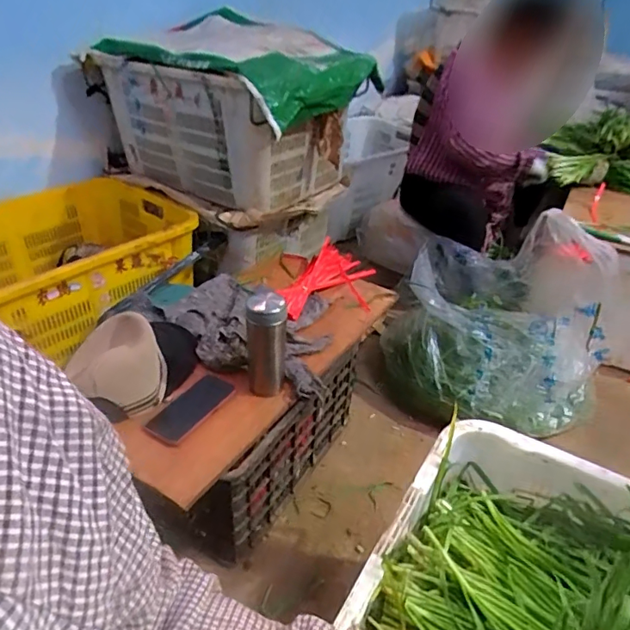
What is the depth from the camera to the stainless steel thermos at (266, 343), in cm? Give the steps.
Edges: (266, 291), (266, 397)
Actual span across the view ≈ 18.8 cm
Span in the image = 397 - 291 = 106 px
Focal length ≈ 500 px
Distance = focal length * actual span / span in the image = 500 * 18.8 / 106 = 88.7 cm
